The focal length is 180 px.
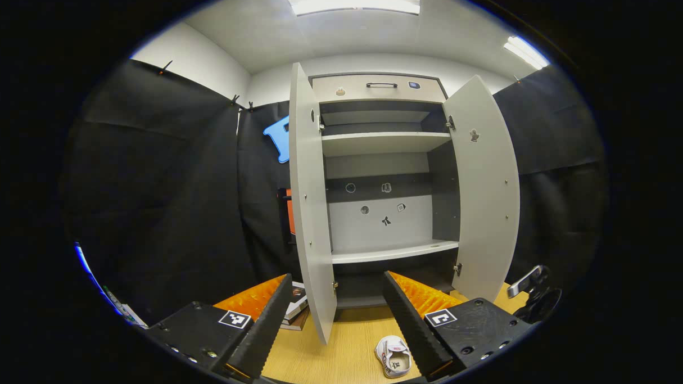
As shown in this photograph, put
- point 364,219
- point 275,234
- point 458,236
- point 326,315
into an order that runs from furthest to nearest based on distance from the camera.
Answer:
1. point 275,234
2. point 364,219
3. point 458,236
4. point 326,315

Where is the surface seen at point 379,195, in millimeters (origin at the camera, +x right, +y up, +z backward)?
(181, -18, -852)

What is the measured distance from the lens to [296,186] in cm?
30.2

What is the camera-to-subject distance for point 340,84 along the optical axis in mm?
593

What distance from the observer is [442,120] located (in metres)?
0.603

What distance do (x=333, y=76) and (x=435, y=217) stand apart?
33.61 inches

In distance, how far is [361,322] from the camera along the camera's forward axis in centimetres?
51.9

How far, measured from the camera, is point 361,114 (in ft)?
2.417

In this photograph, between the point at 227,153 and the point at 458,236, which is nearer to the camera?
the point at 458,236

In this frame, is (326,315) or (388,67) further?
(388,67)

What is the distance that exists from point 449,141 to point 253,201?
3.847ft

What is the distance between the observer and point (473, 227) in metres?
0.461

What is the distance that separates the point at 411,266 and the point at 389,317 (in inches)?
12.50

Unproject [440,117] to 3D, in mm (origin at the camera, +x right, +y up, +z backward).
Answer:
(414, 359, -610)

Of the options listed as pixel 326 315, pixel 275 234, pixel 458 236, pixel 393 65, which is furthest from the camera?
pixel 393 65

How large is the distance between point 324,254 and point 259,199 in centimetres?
84.5

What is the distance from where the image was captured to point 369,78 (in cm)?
59.0

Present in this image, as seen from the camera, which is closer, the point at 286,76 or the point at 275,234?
the point at 275,234

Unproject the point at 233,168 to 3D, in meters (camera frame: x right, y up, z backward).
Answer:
(-0.713, 0.179, -1.031)

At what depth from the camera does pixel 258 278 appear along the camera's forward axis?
3.509 ft

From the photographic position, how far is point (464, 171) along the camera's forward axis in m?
0.510

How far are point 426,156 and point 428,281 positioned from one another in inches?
26.98

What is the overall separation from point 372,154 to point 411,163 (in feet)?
0.677
